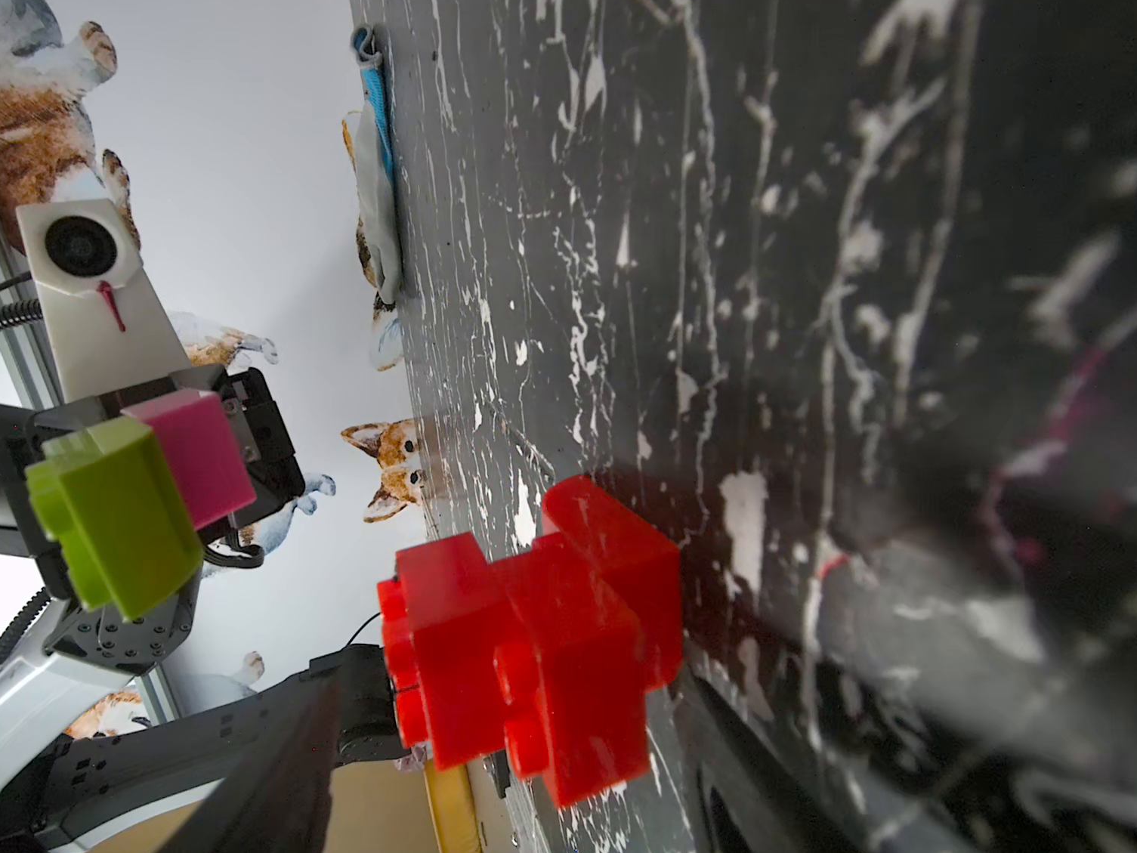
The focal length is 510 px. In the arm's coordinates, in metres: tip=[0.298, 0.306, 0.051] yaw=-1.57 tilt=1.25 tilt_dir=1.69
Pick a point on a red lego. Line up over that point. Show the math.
Red lego: at (532, 646)
Spot straight below the gripper: (521, 703)
Gap right in the picture ≈ 0.000 m
Gap up in the picture ≈ 0.015 m
Picture right, in the arm's axes = (cos(yaw), sin(yaw)) = (cos(-1.57), sin(-1.57)) = (0.001, -1.000)
Picture up, in the arm's axes = (-sin(yaw), cos(yaw)) = (1.000, 0.001)
Move = gap right × picture right + gap up × picture up = 0.000 × (0.001, -1.000) + 0.015 × (1.000, 0.001) = (0.015, 0.000) m
Target = tip + move = (0.298, 0.306) + (0.015, 0.000) = (0.313, 0.306) m
Length of the move = √(0.015² + 0.000²) = 0.015 m
Lined up already (within 0.02 m)? 0.015 < 0.02, so yes
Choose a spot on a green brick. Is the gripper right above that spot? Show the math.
Green brick: at (109, 505)
Spot straight below the gripper: (521, 703)
Gap right in the picture ≈ -0.060 m
Gap up in the picture ≈ 0.015 m
Picture right, in the arm's axes = (cos(yaw), sin(yaw)) = (cos(-1.57), sin(-1.57)) = (0.001, -1.000)
Picture up, in the arm's axes = (-sin(yaw), cos(yaw)) = (1.000, 0.001)
Move = gap right × picture right + gap up × picture up = -0.060 × (0.001, -1.000) + 0.015 × (1.000, 0.001) = (0.015, 0.060) m
Target = tip + move = (0.298, 0.306) + (0.015, 0.060) = (0.313, 0.366) m
Length of the move = √(0.015² + 0.060²) = 0.062 m
Lined up (within 0.02 m)? 0.062 ≥ 0.02, so no
